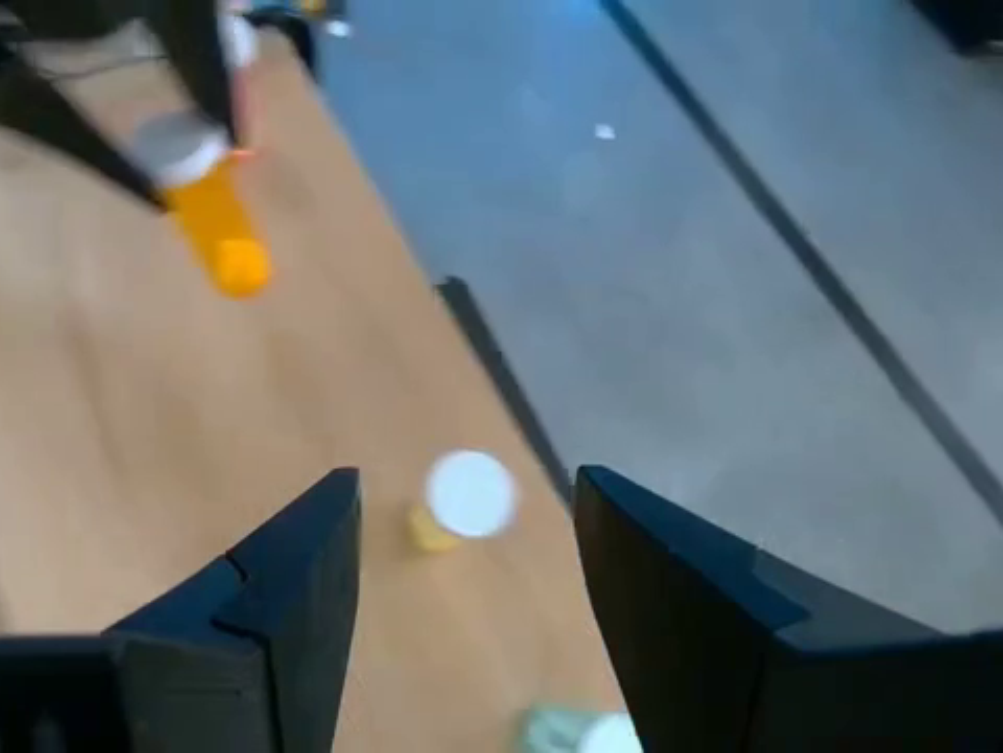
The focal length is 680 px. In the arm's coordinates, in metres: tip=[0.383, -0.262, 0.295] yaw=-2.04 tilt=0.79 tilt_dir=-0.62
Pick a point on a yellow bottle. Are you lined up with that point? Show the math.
Yellow bottle: at (460, 503)
Going straight down, the gripper lands at: (380, 597)
Error right in the image ≈ 0.018 m
Error up in the image ≈ 0.020 m
Image right, in the arm's axes = (cos(yaw), sin(yaw)) = (cos(-2.04), sin(-2.04)) = (-0.452, -0.892)
Image up, in the arm's axes = (-sin(yaw), cos(yaw)) = (0.892, -0.452)
Move = error right × image right + error up × image up = 0.018 × (-0.452, -0.892) + 0.020 × (0.892, -0.452) = (0.010, -0.025) m
Goal = tip + move = (0.383, -0.262) + (0.010, -0.025) = (0.393, -0.287) m
Distance to move = √(0.010² + (-0.025)²) = 0.027 m
Lined up (within 0.02 m)? 0.027 ≥ 0.02, so no
